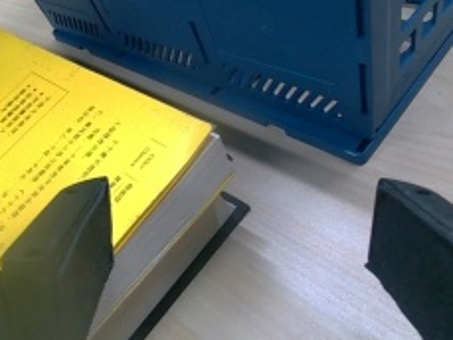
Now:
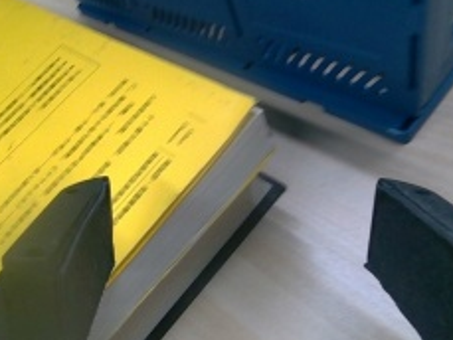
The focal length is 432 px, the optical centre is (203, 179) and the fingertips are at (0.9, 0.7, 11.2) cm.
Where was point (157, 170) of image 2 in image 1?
[120, 193]
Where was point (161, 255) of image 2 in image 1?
[123, 276]
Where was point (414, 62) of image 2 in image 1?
[364, 88]
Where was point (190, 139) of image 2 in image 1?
[152, 163]
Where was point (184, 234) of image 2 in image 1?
[147, 254]
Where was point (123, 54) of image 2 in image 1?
[91, 81]
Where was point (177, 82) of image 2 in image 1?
[140, 108]
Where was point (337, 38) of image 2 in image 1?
[295, 66]
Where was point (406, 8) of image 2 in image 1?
[353, 40]
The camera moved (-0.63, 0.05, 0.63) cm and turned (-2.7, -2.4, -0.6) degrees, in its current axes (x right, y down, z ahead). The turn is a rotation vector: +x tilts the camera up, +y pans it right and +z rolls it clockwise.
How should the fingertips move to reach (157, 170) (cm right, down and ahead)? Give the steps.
In image 1: (120, 193)
Lens distortion: small
With the camera's turn undone = (120, 193) rotated by (2.7, 2.4, 0.6) degrees = (139, 172)
Shift in x = 139 − 157 = -18 px
Pixels from centre = 139 − 203 = -64 px
Depth = (focal length × move right − pixels from centre × move ahead) / shift = (432 × (-0.63) − (-64) × 0.63) / (-18) = (-272.16 − (-40.32)) / (-18) = -231.84 / (-18) = 12.9 cm
Right of the camera = (x − centre x) × depth / focal length = (157 − 203) × 12.9 / 432 = -1.4 cm
Down from the camera = (y − centre y) × depth / focal length = (170 − 179) × 12.9 / 432 = -0.3 cm
Offset = (right, down, depth) − fingertips = (-1.4, -0.3, 12.9) − (0.9, 0.7, 11.2) = (-2.3, -1.0, 1.7) cm
Between the fingers? no
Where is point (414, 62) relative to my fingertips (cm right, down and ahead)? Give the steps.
In image 1: (364, 88)
Lens distortion: small
With the camera's turn undone = (364, 88) rotated by (2.7, 2.4, 0.6) degrees = (388, 67)
Shift in x = 388 − 414 = -26 px
Pixels from centre = 388 − 203 = 185 px
Depth = (focal length × move right − pixels from centre × move ahead) / shift = (432 × (-0.63) − 185 × 0.63) / (-26) = (-272.16 − 116.55) / (-26) = -388.71 / (-26) = 15.0 cm
Right of the camera = (x − centre x) × depth / focal length = (414 − 203) × 15.0 / 432 = 7.3 cm
Down from the camera = (y − centre y) × depth / focal length = (62 − 179) × 15.0 / 432 = -4.1 cm
Offset = (right, down, depth) − fingertips = (7.3, -4.1, 15.0) − (0.9, 0.7, 11.2) = (6.4, -4.8, 3.8) cm
Between the fingers? no
